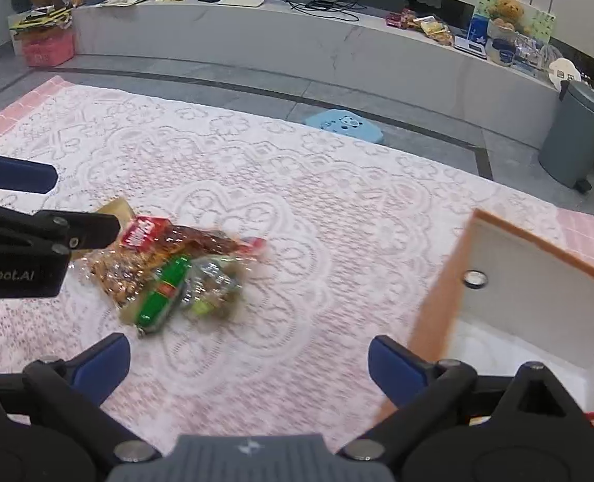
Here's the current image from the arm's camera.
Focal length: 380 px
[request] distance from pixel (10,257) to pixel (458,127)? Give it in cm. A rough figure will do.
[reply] 170 centimeters
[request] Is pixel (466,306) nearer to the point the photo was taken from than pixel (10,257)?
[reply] no
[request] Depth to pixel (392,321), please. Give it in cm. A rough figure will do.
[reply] 35 centimeters
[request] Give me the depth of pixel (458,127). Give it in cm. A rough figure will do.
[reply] 153 centimeters
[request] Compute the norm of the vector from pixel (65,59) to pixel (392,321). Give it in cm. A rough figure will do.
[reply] 225 centimeters
